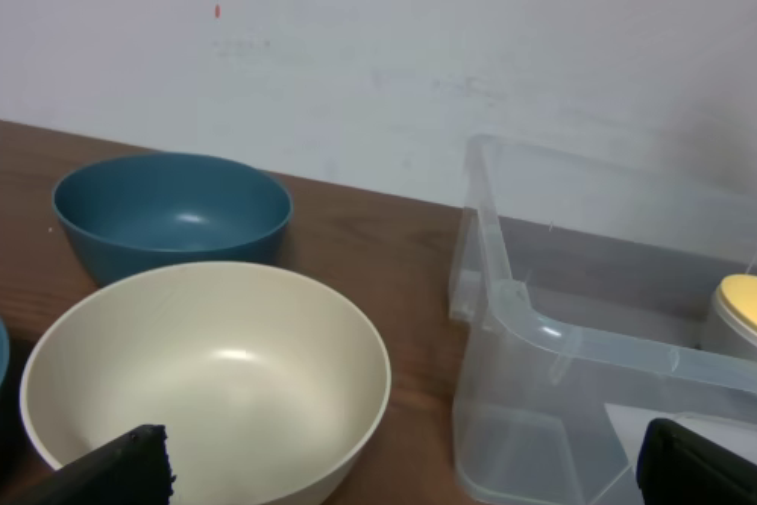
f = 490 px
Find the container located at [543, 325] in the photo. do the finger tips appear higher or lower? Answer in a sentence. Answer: In the photo, the finger tips appear lower than the container located at [543, 325].
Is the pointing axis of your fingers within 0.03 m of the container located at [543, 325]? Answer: no
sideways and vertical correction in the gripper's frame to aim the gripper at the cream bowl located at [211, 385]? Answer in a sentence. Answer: Aligning the claw with the cream bowl located at [211, 385] in the gripper's own frame takes 0.112 m left and 0.123 m down.
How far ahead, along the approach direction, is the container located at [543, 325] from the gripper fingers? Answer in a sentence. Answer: Looking down the gripper's axis, the fingertips are behind the container located at [543, 325] by 0.097 m.
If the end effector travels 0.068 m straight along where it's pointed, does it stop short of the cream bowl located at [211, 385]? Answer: yes
